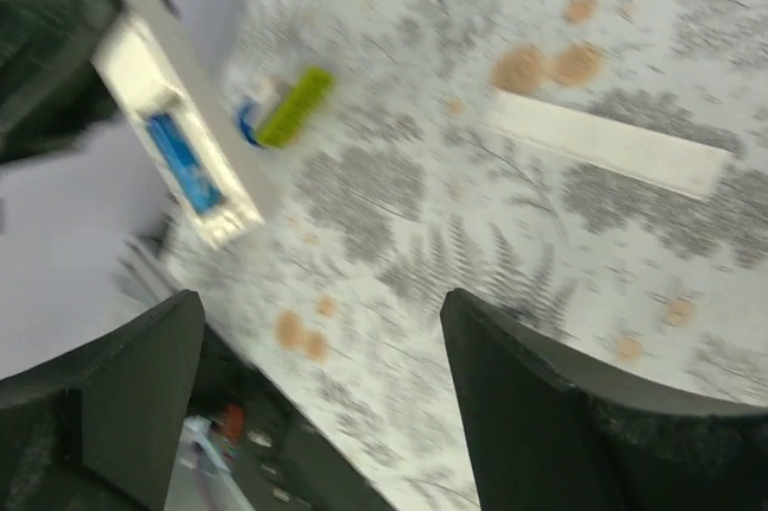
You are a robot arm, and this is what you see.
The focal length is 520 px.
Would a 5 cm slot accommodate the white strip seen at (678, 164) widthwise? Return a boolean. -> true
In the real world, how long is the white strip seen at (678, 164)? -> 14.7 cm
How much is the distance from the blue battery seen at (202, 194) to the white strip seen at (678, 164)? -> 26.6 cm
